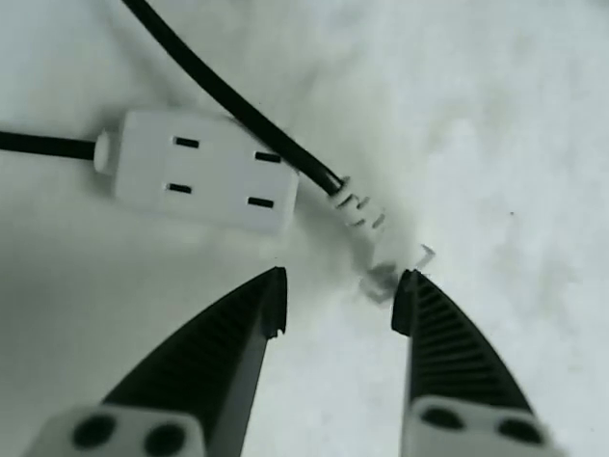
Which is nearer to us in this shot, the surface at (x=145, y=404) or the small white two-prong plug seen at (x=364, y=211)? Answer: The surface at (x=145, y=404).
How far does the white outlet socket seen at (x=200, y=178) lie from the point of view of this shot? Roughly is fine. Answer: ~131 mm.
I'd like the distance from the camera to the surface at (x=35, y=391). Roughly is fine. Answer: ~135 mm.
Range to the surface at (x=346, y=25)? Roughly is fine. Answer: ~135 mm.
